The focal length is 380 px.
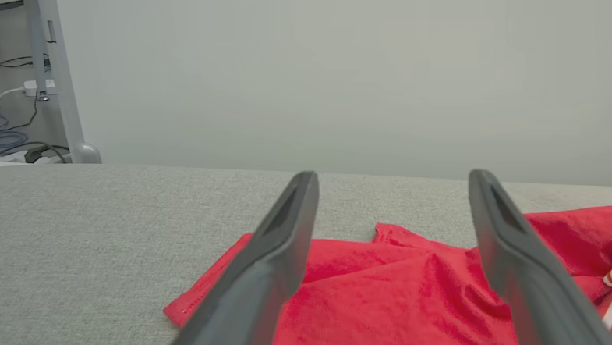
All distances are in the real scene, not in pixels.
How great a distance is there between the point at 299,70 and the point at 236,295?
1.948 ft

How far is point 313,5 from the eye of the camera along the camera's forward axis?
57.8cm

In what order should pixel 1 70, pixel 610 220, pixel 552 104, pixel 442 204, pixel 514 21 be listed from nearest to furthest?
pixel 610 220, pixel 442 204, pixel 514 21, pixel 552 104, pixel 1 70

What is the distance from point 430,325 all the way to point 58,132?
1.35 m

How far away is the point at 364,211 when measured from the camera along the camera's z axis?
0.40 meters

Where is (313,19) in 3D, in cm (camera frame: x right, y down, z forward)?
(1.2, -23.9, 58.9)

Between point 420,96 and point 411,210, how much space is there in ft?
0.99

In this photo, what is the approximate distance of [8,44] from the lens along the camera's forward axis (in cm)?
202.5

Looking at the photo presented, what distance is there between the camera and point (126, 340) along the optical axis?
267 mm

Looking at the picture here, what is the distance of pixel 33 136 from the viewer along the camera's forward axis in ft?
4.13

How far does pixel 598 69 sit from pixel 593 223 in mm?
479

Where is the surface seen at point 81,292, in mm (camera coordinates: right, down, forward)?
(-157, 84, 301)

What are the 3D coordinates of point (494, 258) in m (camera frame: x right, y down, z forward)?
(0.040, 0.019, 0.077)

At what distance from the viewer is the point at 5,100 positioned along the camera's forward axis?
1.49 m

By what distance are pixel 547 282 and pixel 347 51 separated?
588 mm

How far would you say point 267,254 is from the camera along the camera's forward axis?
0.08 metres

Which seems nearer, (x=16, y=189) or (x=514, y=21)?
(x=16, y=189)

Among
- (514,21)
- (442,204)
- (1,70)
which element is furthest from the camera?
(1,70)

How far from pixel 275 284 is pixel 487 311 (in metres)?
0.24

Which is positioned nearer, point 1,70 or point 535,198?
point 535,198

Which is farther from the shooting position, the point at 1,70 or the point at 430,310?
the point at 1,70

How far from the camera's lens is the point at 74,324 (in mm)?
278

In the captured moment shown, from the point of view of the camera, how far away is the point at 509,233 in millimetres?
74
